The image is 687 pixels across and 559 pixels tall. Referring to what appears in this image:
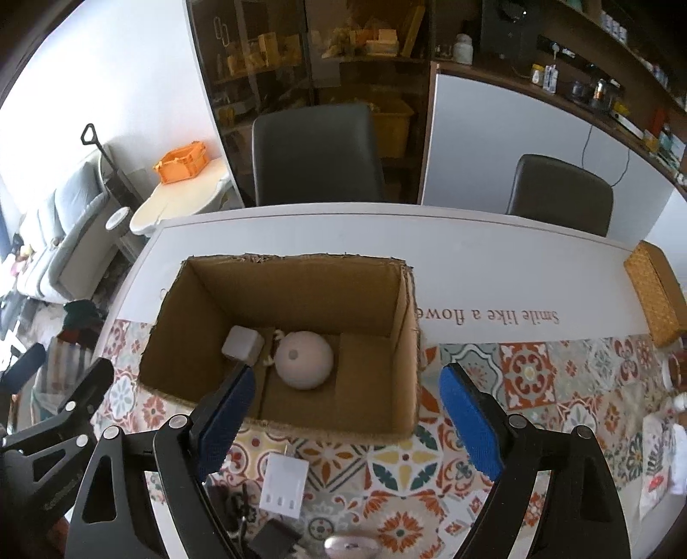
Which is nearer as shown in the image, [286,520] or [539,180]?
[286,520]

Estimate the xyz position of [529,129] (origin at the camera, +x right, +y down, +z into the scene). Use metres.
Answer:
(0.633, -0.581, 0.621)

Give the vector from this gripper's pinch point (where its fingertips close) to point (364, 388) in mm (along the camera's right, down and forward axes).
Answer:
(19, 75, 175)

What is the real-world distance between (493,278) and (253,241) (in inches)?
17.03

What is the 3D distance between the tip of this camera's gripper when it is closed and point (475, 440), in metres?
0.071

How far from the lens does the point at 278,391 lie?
1.010 ft

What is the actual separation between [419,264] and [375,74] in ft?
2.712

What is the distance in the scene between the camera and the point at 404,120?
0.868 m

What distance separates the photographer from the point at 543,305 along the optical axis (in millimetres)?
358

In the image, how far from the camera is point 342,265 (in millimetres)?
232

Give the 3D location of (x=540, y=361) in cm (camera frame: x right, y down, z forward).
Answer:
(28.6, 9.7, 30.7)

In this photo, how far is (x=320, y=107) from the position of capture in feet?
2.078

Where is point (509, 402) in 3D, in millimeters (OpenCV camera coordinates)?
(215, 141, 282)

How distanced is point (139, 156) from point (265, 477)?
199.3 centimetres

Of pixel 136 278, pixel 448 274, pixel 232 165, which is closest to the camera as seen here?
pixel 448 274

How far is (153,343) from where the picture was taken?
196 millimetres

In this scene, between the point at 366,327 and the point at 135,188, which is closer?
the point at 366,327

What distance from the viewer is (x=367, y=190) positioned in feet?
2.524

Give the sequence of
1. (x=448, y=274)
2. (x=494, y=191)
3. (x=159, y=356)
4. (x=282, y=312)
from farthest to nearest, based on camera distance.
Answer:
1. (x=494, y=191)
2. (x=448, y=274)
3. (x=282, y=312)
4. (x=159, y=356)

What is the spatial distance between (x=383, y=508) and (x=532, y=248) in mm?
513

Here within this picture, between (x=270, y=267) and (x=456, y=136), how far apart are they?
0.834 m

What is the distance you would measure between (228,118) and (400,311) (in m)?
1.108

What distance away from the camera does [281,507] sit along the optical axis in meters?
0.220

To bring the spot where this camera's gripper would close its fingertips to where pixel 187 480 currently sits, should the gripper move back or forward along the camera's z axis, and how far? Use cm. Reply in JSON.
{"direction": "back", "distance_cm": 8.5}

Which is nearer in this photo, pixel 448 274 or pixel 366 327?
pixel 366 327

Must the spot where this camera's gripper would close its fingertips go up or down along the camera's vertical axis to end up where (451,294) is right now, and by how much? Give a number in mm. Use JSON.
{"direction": "up", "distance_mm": 39}

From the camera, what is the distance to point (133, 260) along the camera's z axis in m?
1.243
